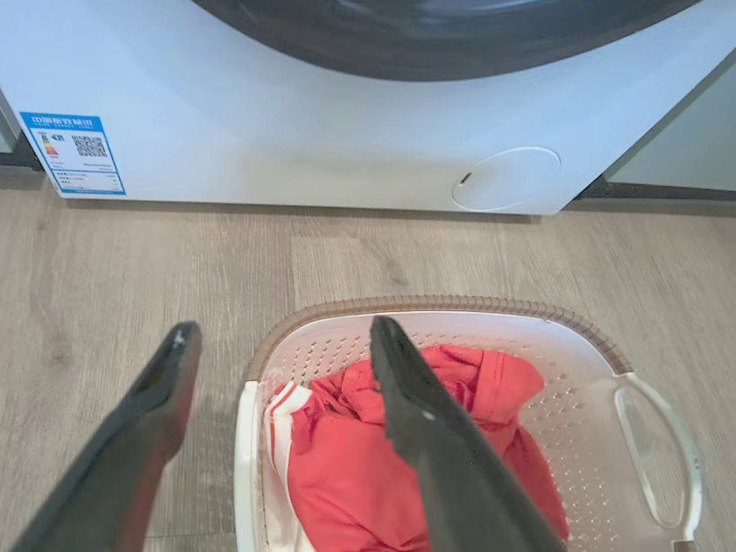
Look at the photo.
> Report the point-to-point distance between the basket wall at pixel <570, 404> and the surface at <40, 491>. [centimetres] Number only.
45.8
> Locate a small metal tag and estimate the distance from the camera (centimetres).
not found
